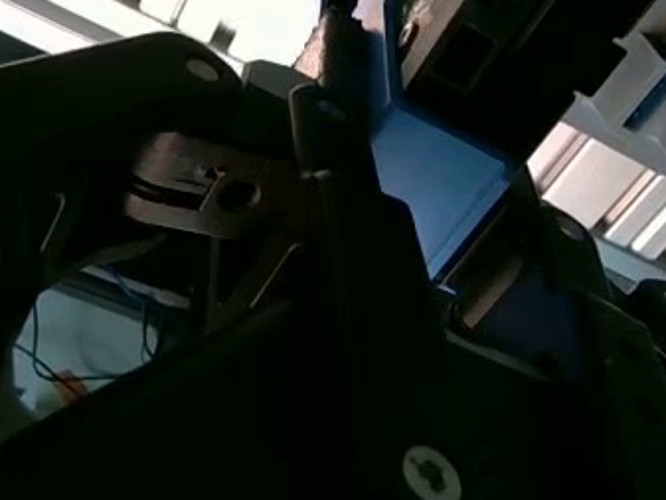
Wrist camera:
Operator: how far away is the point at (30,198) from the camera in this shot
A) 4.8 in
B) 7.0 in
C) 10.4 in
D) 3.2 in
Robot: D) 3.2 in
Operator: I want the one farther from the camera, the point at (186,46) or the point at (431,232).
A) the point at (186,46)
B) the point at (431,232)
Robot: B) the point at (431,232)
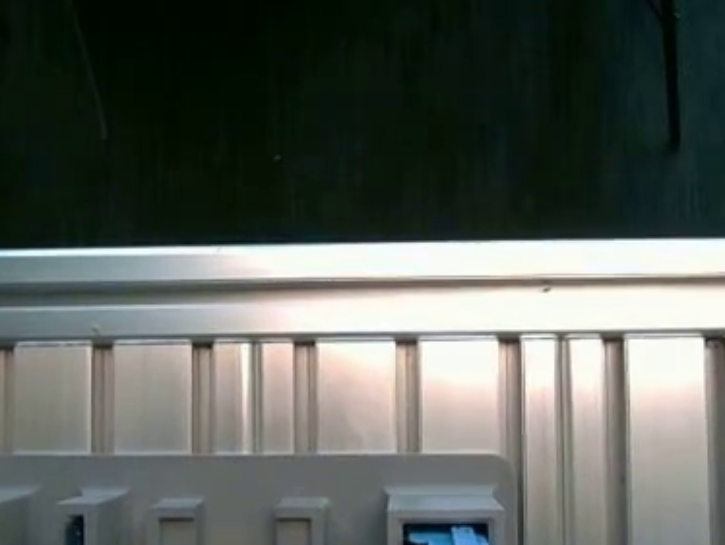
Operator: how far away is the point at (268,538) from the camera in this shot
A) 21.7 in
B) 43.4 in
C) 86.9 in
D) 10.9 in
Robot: D) 10.9 in
